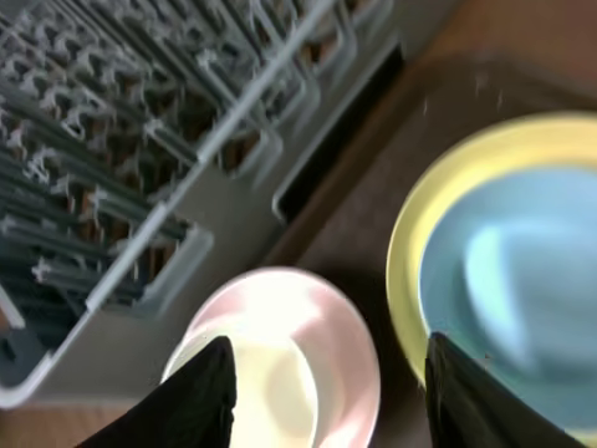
Q1. Is the light blue bowl at [562, 286] beyond where the jaws end up after a 80 mm advance along their pointing direction?
A1. yes

Q2. Tell me which way, left or right, the TCP should go for the pinkish-white bowl at [348, 345].
A2. The pinkish-white bowl at [348, 345]? right.

Q3. For alignment with the light blue bowl at [562, 286], is a left correction of the hand required?
A3. no

